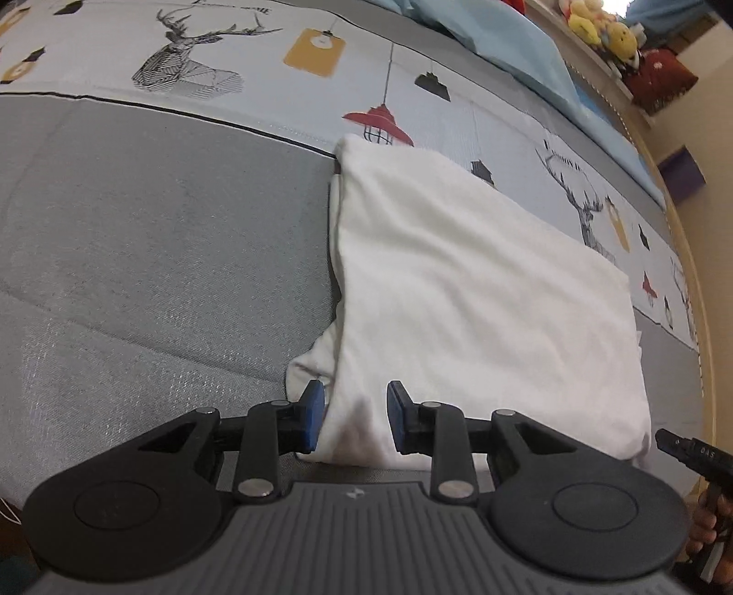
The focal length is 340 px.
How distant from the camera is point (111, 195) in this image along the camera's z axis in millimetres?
200

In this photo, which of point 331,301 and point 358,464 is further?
point 331,301

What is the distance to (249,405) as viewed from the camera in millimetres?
200

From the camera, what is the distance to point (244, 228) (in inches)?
9.28

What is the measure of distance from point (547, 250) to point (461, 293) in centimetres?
16.4

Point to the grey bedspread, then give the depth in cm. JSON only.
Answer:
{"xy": [138, 238], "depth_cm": 20.2}

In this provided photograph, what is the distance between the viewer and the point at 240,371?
205 millimetres

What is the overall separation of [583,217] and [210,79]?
0.55 meters

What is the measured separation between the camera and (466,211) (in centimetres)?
29.4

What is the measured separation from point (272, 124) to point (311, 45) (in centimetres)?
17.5

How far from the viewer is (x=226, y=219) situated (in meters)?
0.23

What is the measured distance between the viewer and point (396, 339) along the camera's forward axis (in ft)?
0.77

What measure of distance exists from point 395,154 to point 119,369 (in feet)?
0.92

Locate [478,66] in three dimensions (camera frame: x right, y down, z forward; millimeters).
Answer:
(229, -456, 499)

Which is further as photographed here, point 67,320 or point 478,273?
point 478,273

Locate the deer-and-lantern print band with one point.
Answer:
[321,46]

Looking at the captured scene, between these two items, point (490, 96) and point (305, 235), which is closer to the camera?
point (305, 235)

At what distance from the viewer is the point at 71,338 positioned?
0.16m

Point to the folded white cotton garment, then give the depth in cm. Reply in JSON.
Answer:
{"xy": [481, 293], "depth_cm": 28.2}

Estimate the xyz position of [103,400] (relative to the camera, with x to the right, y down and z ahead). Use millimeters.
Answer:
(-157, 58, 162)
